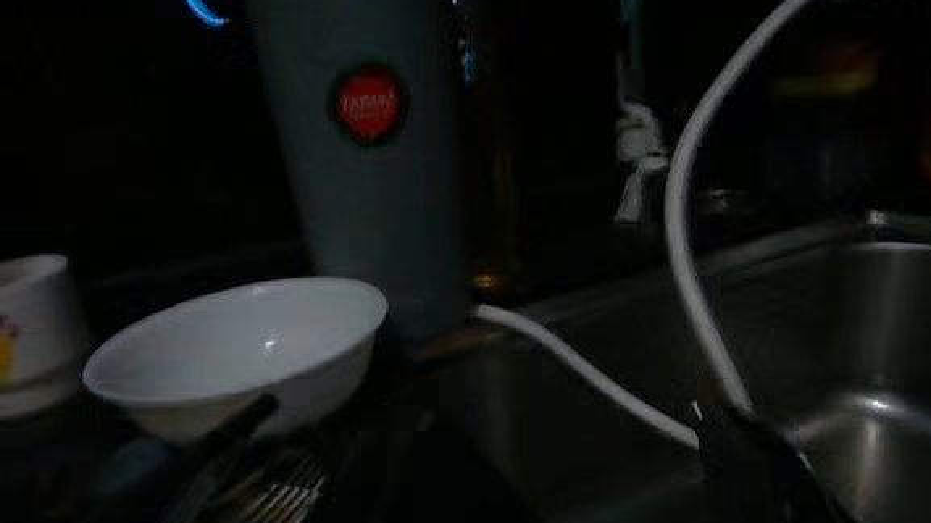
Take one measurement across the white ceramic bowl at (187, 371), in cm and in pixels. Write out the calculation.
Physical size ≈ 13.7 cm
Edges: (87, 388), (373, 340)
Apparent size = √((373 − 87)² + (388 − 340)²) = 290 px
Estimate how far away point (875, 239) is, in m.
0.607
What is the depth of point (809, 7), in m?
0.495
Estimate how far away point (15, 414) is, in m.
0.374
